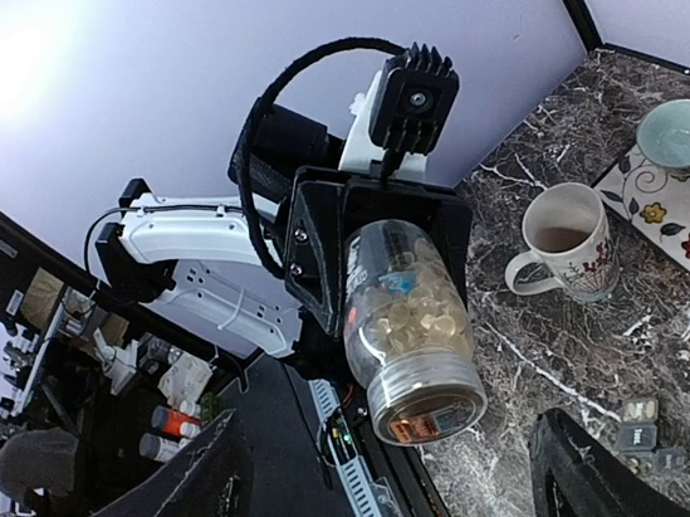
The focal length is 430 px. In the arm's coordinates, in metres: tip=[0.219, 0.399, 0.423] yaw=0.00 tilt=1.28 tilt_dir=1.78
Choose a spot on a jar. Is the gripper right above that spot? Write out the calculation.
Jar: at (406, 328)
Where the gripper would land: (625, 491)
Error right in the picture ≈ -0.013 m
Error up in the picture ≈ 0.046 m
Picture right, in the arm's axes = (cos(yaw), sin(yaw)) = (cos(0.00), sin(0.00)) = (1.000, 0.000)
Picture up, in the arm's axes = (-sin(yaw), cos(yaw)) = (0.000, 1.000)
Move = error right × picture right + error up × picture up = -0.013 × (1.000, 0.000) + 0.046 × (0.000, 1.000) = (-0.013, 0.046) m
New position = tip + move = (0.219, 0.399) + (-0.013, 0.046) = (0.206, 0.445) m
Length of the move = √((-0.013)² + 0.046²) = 0.048 m
Lined up (within 0.02 m)? 0.048 ≥ 0.02, so no
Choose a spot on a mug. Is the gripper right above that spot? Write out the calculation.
Mug: at (566, 224)
Where the gripper would land: (625, 491)
Error right in the picture ≈ 0.022 m (measured parallel to the ground, though from here the point appears left of the landing spot)
Error up in the picture ≈ 0.295 m
Picture right, in the arm's axes = (cos(yaw), sin(yaw)) = (cos(0.00), sin(0.00)) = (1.000, 0.000)
Picture up, in the arm's axes = (-sin(yaw), cos(yaw)) = (0.000, 1.000)
Move = error right × picture right + error up × picture up = 0.022 × (1.000, 0.000) + 0.295 × (0.000, 1.000) = (0.022, 0.295) m
New position = tip + move = (0.219, 0.399) + (0.022, 0.295) = (0.241, 0.694) m
Length of the move = √(0.022² + 0.295²) = 0.296 m
Lined up (within 0.02 m)? 0.296 ≥ 0.02, so no
